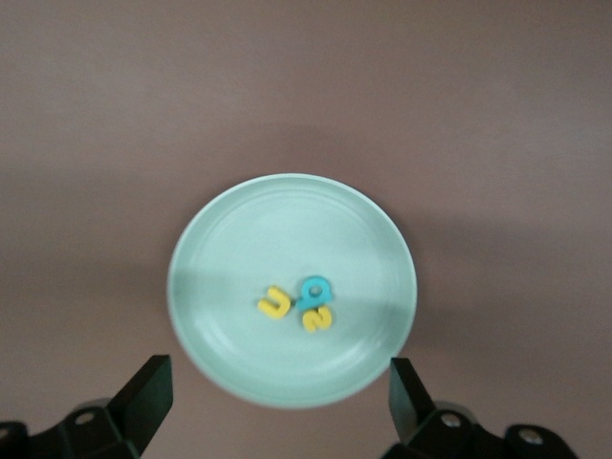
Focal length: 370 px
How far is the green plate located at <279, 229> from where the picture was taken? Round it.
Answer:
31 centimeters
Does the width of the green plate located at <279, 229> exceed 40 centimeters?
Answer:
no
